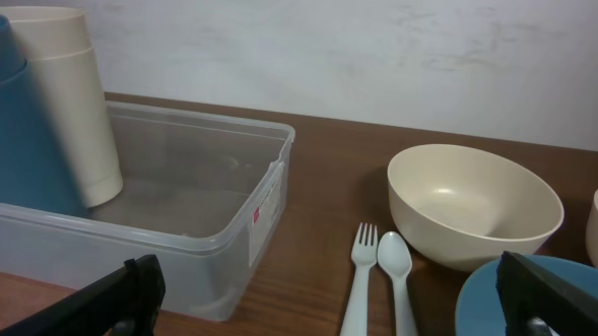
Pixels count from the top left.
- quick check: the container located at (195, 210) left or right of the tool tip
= left
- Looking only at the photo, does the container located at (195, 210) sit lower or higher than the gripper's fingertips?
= higher
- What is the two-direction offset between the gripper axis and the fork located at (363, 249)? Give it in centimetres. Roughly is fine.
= right by 4, down by 15
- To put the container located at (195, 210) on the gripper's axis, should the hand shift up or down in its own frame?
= down
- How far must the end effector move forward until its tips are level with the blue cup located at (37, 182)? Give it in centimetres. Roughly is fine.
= 16
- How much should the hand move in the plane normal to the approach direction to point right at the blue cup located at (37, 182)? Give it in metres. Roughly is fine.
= left by 0.24, down by 0.06
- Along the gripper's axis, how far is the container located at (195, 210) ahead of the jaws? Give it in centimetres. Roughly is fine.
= 24
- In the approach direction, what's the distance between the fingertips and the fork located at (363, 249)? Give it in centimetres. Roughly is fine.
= 19
